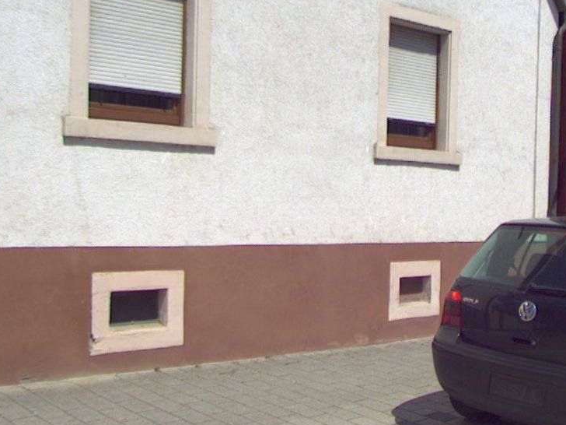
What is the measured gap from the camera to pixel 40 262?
19.1 feet

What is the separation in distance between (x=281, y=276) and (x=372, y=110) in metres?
1.92

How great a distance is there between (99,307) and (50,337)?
0.42 metres

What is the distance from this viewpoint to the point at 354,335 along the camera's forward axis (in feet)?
25.1

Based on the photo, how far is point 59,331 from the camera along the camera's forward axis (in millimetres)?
5938

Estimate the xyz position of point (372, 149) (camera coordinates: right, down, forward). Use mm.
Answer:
(908, -607, 7736)

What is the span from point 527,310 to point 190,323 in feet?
10.3

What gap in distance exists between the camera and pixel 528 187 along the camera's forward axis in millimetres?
9263

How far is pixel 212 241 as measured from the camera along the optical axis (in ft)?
22.1

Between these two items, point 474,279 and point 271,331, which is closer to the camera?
point 474,279

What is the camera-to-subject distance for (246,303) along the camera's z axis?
690cm

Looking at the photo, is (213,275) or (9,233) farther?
(213,275)

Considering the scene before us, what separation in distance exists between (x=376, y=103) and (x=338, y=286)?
182 centimetres

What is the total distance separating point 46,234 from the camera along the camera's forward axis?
19.3 ft

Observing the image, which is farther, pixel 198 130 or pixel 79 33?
pixel 198 130

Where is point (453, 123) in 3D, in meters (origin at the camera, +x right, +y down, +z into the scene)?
(1.90, -0.95, 8.44)

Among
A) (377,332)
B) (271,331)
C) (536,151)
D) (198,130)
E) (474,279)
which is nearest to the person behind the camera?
(474,279)

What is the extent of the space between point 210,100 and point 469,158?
3387mm

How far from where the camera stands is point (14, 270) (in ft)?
18.8

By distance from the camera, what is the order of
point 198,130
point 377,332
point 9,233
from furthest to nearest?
point 377,332, point 198,130, point 9,233

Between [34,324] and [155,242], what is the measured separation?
3.65 ft

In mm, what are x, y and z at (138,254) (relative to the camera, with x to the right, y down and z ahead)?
(-1150, 327, 6290)

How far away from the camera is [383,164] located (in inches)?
309
